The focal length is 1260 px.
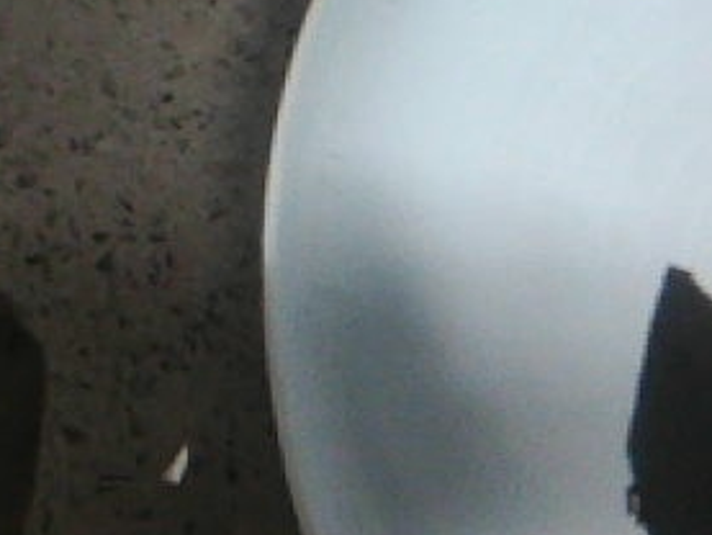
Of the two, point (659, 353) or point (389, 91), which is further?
point (389, 91)

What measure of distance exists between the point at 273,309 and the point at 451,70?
0.049 m

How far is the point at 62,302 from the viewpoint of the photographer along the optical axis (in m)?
0.169

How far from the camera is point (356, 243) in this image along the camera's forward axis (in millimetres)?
178

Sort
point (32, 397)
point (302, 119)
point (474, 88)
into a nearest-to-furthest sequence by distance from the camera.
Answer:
1. point (32, 397)
2. point (302, 119)
3. point (474, 88)

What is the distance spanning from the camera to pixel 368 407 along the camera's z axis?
0.590 ft

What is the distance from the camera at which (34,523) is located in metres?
0.165

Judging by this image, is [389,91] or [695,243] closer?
[389,91]

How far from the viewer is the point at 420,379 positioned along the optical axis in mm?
183

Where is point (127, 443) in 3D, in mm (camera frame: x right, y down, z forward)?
(-30, 23, 170)

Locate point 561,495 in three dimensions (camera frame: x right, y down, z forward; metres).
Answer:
(0.029, 0.032, 0.187)

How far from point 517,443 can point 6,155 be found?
0.083 meters

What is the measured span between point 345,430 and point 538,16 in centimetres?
7.1

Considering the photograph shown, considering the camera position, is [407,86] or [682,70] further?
[682,70]

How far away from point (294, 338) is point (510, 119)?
0.166 feet

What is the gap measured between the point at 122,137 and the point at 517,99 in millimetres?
61

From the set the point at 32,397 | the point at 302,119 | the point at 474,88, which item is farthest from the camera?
the point at 474,88

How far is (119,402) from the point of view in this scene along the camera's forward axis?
0.558 feet

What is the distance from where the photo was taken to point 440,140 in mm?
187

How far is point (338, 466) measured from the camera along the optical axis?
0.572ft

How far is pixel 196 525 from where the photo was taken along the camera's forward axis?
0.172 m

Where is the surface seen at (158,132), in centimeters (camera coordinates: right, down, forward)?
(-2.8, -1.9, 17.5)
